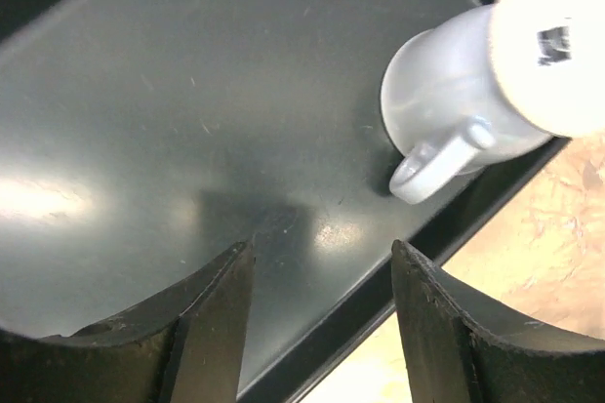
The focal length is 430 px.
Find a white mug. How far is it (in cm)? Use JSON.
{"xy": [523, 73], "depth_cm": 15.2}
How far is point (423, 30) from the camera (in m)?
0.246
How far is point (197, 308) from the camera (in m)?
0.086
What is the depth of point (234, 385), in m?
0.117
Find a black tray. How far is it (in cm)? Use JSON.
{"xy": [143, 120], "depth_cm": 21.8}
